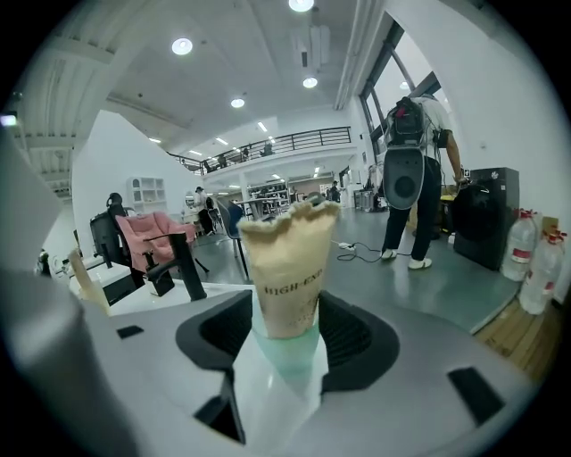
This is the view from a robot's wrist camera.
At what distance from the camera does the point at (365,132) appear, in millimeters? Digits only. 3800
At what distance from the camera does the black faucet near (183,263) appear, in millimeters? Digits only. 268
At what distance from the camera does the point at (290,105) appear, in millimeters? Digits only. 4691
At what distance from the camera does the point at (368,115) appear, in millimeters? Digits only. 3530
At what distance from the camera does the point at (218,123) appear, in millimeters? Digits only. 5199
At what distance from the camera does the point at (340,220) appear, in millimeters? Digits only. 3304
